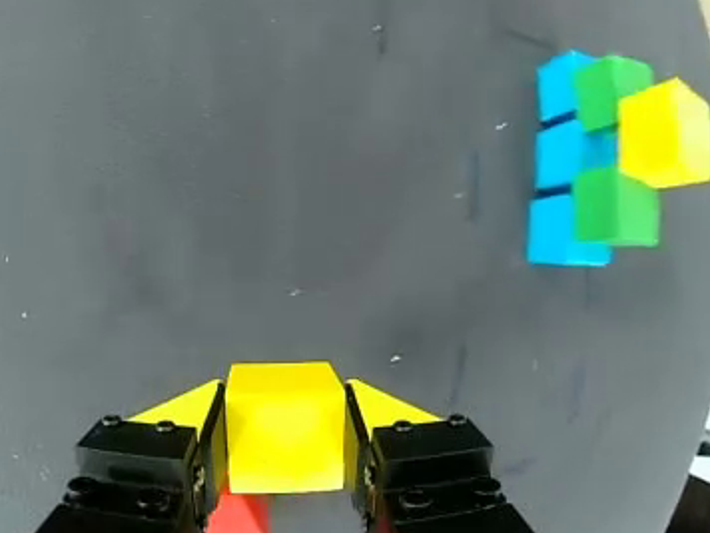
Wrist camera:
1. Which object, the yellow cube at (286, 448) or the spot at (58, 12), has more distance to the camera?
The spot at (58, 12).
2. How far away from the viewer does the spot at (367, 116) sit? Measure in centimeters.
About 17.4 centimeters.
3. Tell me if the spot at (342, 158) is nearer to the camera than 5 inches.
No.
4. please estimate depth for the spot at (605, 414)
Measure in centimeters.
About 22.0 centimeters.
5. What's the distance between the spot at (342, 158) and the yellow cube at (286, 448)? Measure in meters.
About 0.118 meters.
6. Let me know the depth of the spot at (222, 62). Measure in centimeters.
About 15.8 centimeters.
